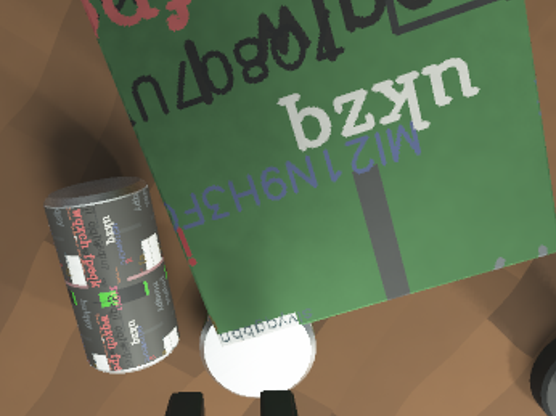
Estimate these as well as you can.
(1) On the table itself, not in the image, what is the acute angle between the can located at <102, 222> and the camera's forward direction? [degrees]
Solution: About 3°
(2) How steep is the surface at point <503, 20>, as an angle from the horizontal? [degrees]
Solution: About 0°
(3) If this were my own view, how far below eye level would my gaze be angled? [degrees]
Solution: About 75°
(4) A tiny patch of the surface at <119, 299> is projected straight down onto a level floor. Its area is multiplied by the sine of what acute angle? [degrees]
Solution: About 72°
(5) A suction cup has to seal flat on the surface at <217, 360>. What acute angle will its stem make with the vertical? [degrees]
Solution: About 0°
